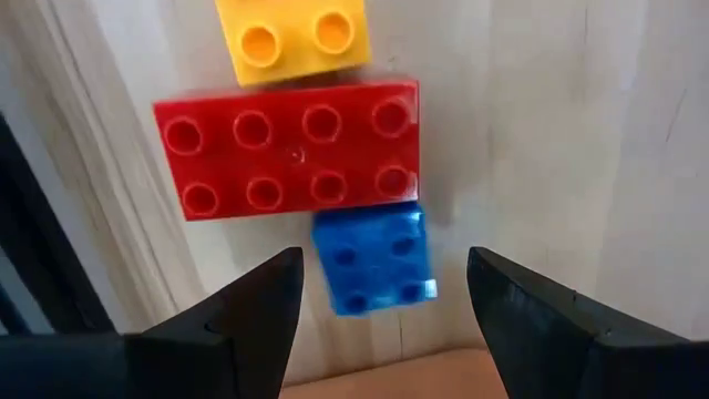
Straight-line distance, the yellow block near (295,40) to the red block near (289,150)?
Roughly 0.024 m
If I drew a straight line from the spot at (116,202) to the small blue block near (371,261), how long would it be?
Roughly 0.082 m
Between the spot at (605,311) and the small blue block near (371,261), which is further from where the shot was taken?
The small blue block near (371,261)
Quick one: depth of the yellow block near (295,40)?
Roughly 0.077 m
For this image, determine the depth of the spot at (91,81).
Roughly 0.097 m
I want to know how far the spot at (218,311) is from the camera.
Roughly 0.065 m
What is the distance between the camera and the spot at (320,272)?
Roughly 0.126 m
